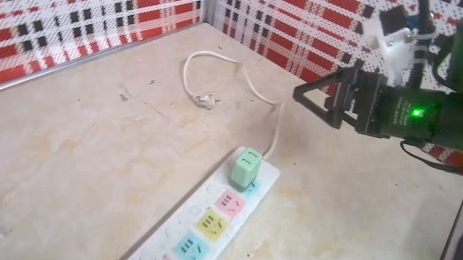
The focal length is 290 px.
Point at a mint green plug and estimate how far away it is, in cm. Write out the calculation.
Location: (246, 165)
Endpoints: (234, 187), (255, 151)
Size in pixels = √((255 - 234)² + (187 - 151)²) = 42 px
Real size ≈ 5.6 cm
Depth = focal length · real size / size in pixels = 290 · 5.6 / 42 = 38.7 cm
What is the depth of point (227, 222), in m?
0.380
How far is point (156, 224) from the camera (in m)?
0.399
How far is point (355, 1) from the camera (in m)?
0.619
